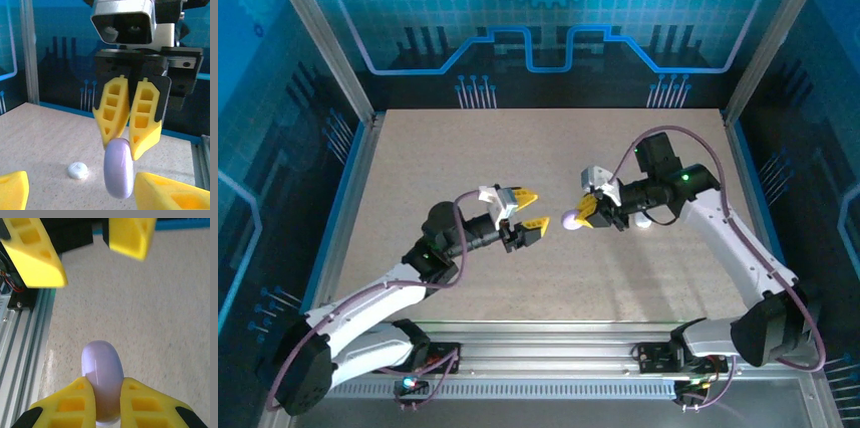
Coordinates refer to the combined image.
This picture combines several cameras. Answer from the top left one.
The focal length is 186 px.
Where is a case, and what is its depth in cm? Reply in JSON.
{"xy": [119, 166], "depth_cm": 13.4}
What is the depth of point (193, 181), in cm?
45.7
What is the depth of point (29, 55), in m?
0.812
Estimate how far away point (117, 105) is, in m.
0.163
